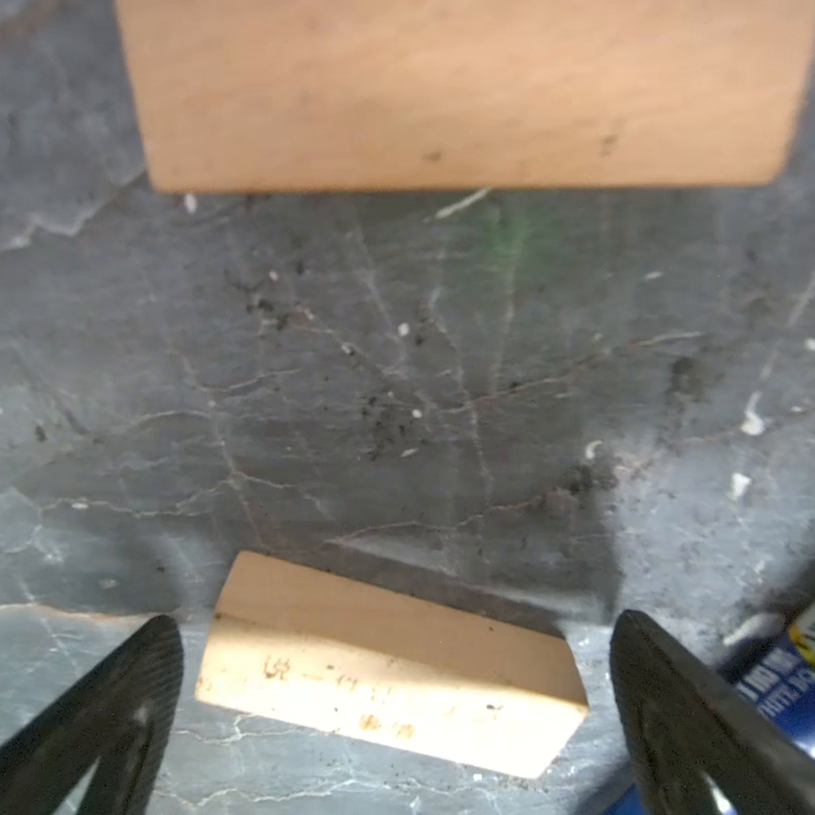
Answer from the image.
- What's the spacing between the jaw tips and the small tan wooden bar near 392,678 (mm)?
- 6 millimeters.
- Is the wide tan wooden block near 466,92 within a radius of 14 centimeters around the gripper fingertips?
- Yep.
